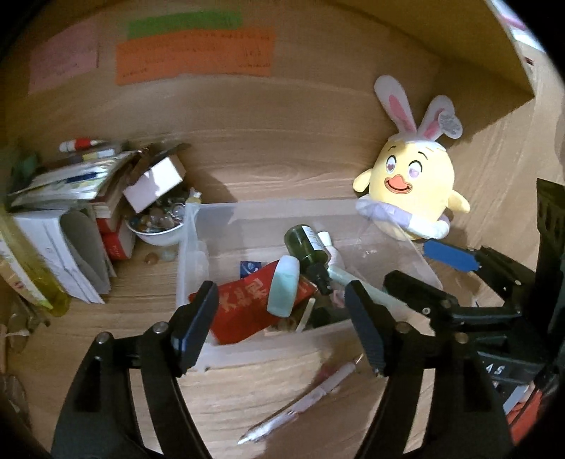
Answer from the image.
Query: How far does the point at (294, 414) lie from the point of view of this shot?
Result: about 13.7 cm
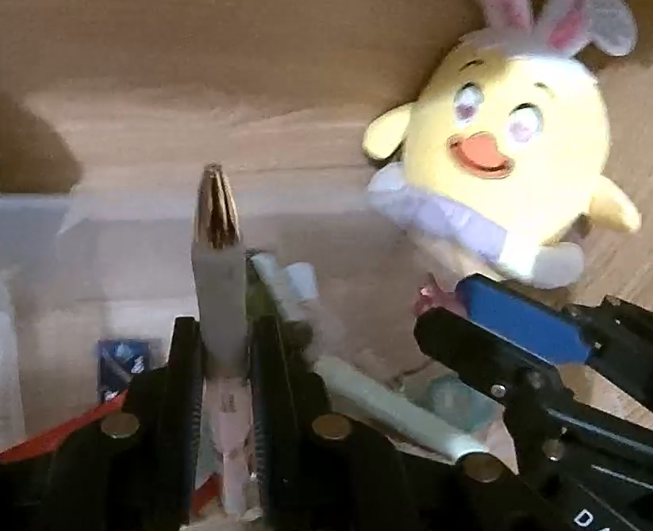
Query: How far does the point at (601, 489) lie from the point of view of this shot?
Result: about 11.1 cm
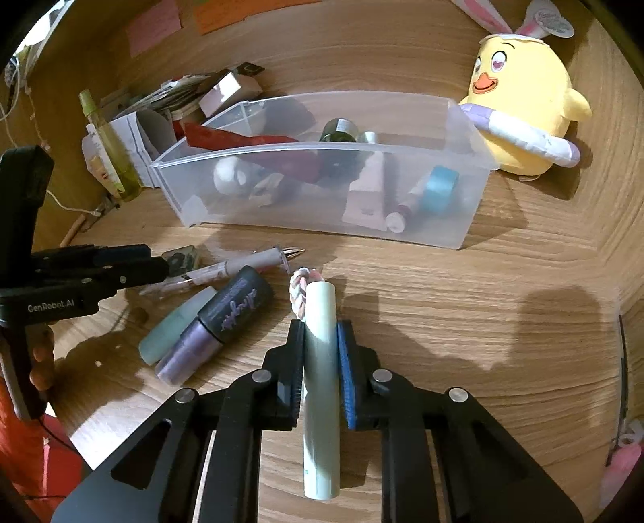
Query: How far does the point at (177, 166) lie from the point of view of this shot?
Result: about 16.5 cm
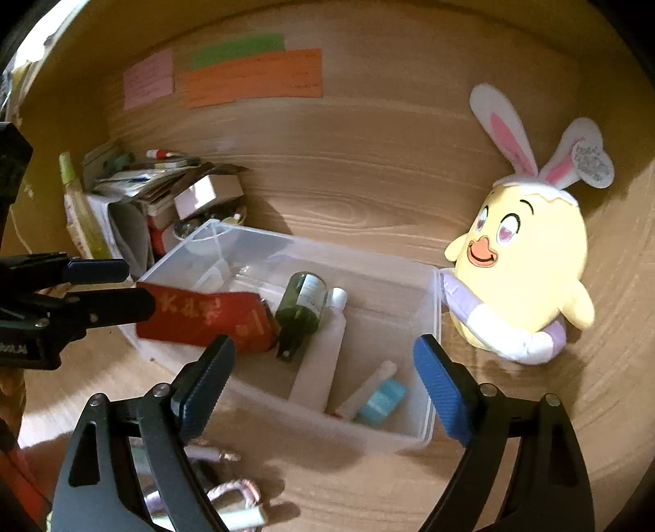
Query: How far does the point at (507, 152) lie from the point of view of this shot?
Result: about 19.4 cm
